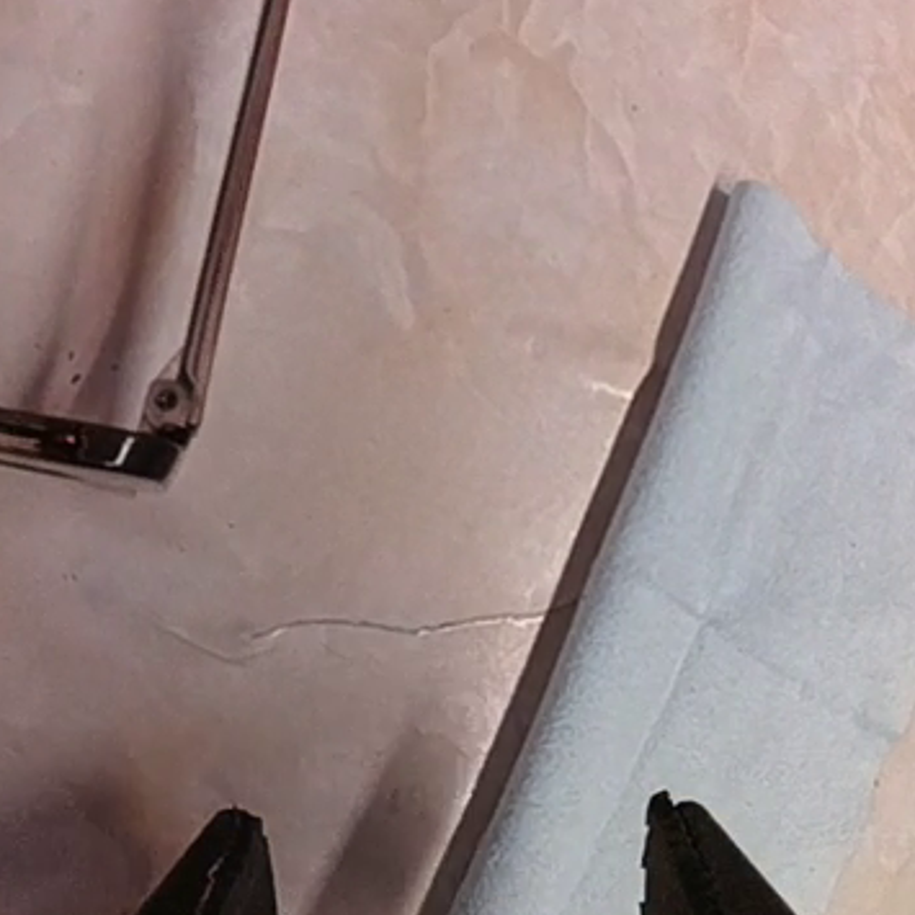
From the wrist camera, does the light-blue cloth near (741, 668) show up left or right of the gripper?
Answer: Going by the photo, right.
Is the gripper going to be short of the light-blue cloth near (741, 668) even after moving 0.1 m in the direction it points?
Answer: No.
